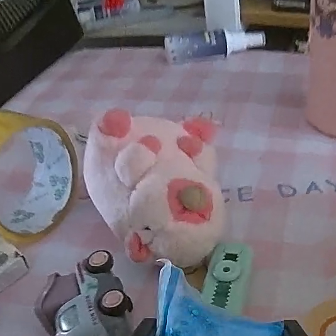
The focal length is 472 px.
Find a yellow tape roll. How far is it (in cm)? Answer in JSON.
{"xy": [13, 172], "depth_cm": 38.8}
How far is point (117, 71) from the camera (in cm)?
53.1
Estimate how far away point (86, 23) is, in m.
0.65
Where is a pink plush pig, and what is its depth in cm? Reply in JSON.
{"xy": [158, 192], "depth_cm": 25.6}
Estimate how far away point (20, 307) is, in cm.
27.3
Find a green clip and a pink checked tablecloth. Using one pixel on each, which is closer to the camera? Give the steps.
Green clip: at (230, 282), depth ≈ 26.0 cm
Pink checked tablecloth: at (328, 230), depth ≈ 30.9 cm
Compare the depths: 26.0 < 30.9
Closer to the camera: green clip
